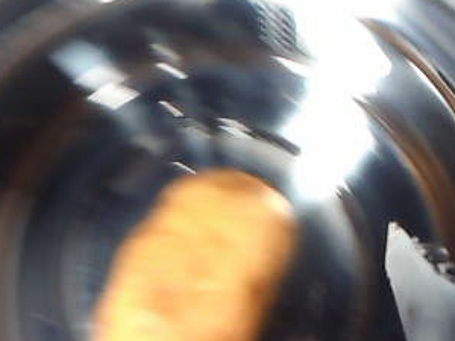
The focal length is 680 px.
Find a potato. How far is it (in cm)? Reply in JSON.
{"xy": [194, 287], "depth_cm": 23.7}
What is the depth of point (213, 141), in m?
0.312
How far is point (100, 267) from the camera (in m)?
0.306
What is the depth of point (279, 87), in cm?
28.7
